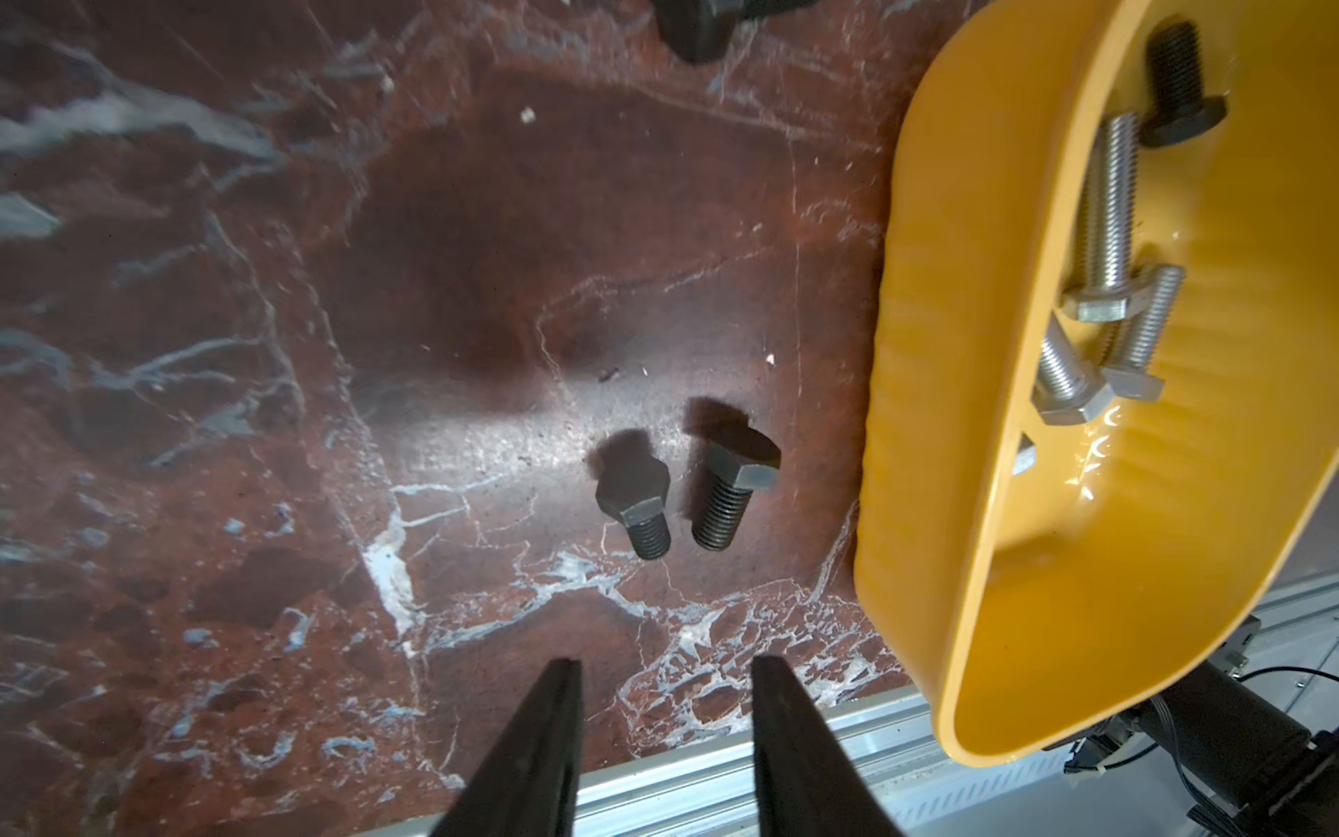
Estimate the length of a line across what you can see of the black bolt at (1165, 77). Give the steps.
Real size ≈ 3.4 cm
Edge pixels: (1150, 37), (1189, 138)
Apparent size = sqrt((1189 - 1150)^2 + (138 - 37)^2) = 108 px
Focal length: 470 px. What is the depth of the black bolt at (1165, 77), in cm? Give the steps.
Distance from the camera = focal length * real size / apparent size = 470 * 3.4 / 108 = 14.8 cm
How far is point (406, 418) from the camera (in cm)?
13.4
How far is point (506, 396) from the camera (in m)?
0.14
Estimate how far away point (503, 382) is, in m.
0.14
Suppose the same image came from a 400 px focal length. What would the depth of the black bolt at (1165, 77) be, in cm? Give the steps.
Distance from the camera = focal length * real size / apparent size = 400 * 3.4 / 108 = 12.6 cm
